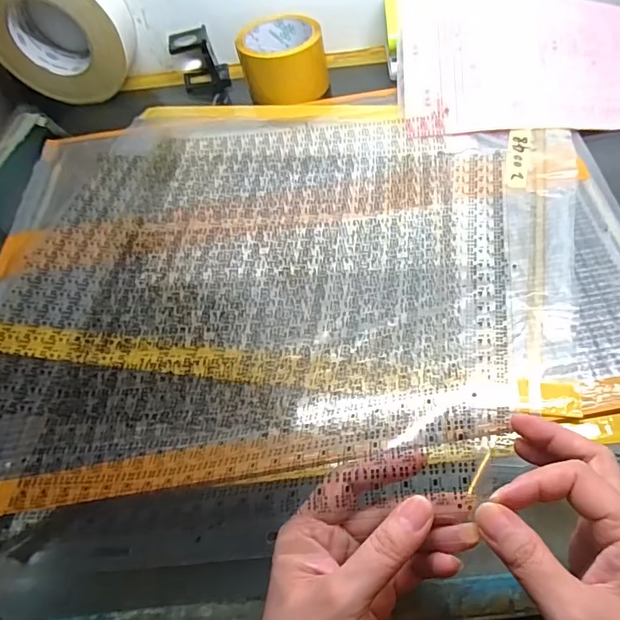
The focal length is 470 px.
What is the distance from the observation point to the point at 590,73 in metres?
0.501

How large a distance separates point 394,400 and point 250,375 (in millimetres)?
128

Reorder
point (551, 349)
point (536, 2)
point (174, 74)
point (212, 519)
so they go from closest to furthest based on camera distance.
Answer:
point (212, 519), point (551, 349), point (536, 2), point (174, 74)

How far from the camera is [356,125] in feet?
1.697

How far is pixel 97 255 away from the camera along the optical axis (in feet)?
1.548

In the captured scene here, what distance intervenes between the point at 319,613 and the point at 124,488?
0.542ft

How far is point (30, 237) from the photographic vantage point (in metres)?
0.503

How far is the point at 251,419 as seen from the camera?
0.326m

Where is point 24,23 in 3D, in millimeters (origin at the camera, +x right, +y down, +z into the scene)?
(-312, -319, 644)

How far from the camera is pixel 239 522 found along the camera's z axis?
9.74 inches

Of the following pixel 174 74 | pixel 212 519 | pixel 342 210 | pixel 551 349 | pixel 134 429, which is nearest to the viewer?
pixel 212 519

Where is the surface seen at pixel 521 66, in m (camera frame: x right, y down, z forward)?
(0.231, -0.259, 0.506)

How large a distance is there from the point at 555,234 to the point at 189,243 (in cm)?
31.7

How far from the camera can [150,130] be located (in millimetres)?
599

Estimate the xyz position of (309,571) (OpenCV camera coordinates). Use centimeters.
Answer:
(0.1, 12.5, 21.7)

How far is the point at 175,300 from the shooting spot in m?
0.415

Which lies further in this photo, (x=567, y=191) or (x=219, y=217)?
(x=219, y=217)

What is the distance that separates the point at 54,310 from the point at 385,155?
1.071 feet

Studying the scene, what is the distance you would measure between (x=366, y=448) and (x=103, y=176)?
437 mm

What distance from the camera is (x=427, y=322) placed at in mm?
345

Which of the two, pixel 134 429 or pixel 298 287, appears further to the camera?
pixel 298 287

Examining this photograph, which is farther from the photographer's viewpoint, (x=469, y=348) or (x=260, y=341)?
(x=260, y=341)

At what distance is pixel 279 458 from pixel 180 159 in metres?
0.381
